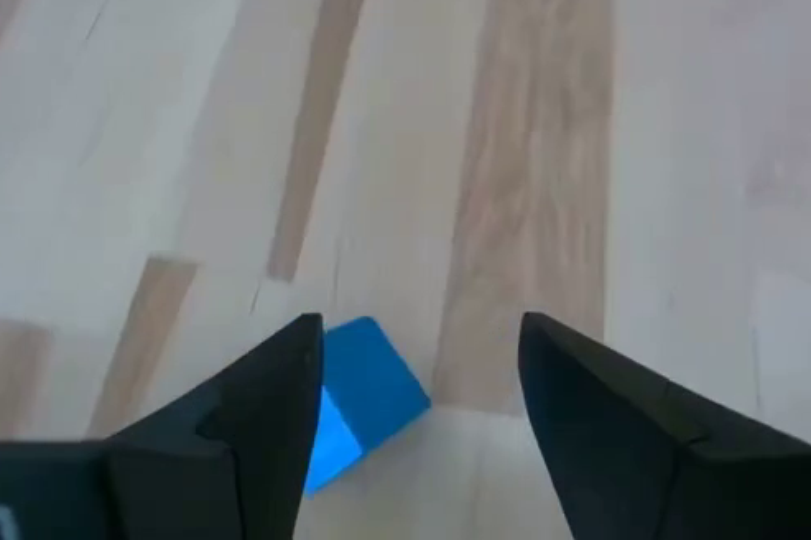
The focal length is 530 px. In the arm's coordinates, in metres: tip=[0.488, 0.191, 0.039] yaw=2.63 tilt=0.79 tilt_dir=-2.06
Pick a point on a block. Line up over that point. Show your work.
Block: pixel (364, 395)
Where the gripper would land: (415, 372)
Gap right in the image ≈ -0.013 m
Gap up in the image ≈ -0.007 m
Image right, in the arm's axes = (cos(yaw), sin(yaw)) = (cos(2.63), sin(2.63)) = (-0.872, 0.490)
Image up, in the arm's axes = (-sin(yaw), cos(yaw)) = (-0.490, -0.872)
Move = gap right × image right + gap up × image up = -0.013 × (-0.872, 0.490) + (-0.007) × (-0.490, -0.872) = (0.015, 0.000) m
New position = tip + move = (0.488, 0.191) + (0.015, 0.000) = (0.503, 0.191) m
Distance to move = √(0.015² + 0.000²) = 0.015 m
Lined up before moving (within 0.02 m)? 0.015 < 0.02, so yes
